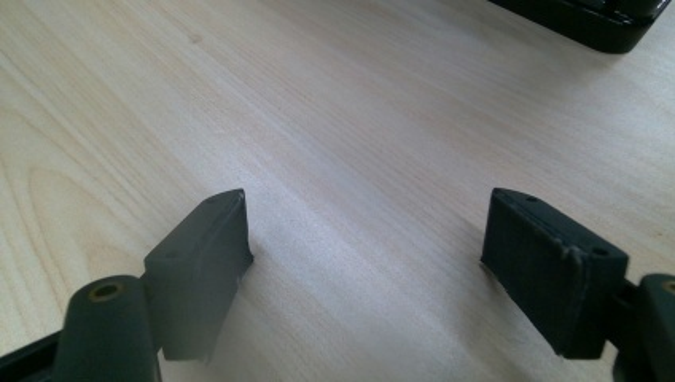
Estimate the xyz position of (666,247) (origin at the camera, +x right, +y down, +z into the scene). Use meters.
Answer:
(0.100, 0.017, 0.105)

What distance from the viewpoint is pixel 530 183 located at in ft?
0.382

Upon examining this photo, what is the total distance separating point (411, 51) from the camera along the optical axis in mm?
150

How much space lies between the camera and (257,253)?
0.106 m

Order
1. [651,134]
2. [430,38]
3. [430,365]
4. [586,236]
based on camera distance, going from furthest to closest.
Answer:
[430,38] > [651,134] > [430,365] > [586,236]

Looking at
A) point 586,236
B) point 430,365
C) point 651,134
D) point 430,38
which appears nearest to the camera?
point 586,236

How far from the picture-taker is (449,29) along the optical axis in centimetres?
15.7

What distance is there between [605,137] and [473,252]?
72 mm

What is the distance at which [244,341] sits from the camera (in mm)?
93

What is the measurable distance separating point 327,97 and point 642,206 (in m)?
0.114

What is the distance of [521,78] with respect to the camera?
141 mm

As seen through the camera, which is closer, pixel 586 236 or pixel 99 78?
pixel 586 236

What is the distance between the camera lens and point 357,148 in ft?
0.410

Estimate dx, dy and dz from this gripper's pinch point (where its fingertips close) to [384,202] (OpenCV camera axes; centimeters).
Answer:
(0.7, -0.2, 0.1)

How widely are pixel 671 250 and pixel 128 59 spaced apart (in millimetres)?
212

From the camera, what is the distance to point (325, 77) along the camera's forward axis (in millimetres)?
143

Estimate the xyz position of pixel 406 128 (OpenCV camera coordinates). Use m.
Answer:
(0.026, -0.023, 0.129)

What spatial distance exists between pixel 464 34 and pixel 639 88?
2.85 inches

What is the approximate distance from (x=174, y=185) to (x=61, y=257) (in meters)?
0.039

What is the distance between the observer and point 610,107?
13.3 centimetres

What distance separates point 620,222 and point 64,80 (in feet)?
0.704

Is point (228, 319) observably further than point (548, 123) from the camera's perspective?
No

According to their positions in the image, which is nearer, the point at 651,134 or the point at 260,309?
the point at 260,309

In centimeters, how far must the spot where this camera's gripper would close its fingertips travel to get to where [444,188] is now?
2.9

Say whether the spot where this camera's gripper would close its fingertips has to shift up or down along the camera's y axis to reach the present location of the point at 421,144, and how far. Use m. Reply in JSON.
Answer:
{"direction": "up", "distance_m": 0.023}

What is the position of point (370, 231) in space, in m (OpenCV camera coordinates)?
(0.010, 0.013, 0.109)

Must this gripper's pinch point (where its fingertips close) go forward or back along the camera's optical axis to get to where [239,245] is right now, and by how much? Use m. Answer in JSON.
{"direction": "back", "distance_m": 0.028}
